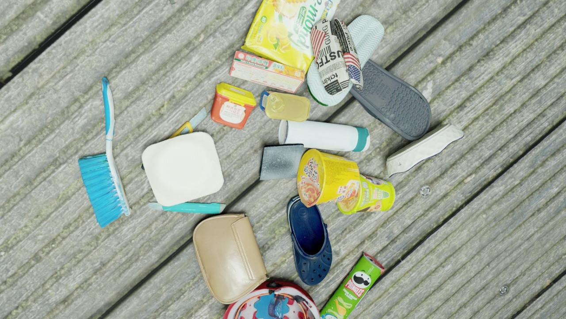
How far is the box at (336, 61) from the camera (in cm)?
85.6
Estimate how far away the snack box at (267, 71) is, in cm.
89.4
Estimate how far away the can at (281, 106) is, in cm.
93.0
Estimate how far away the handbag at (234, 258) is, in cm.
97.6
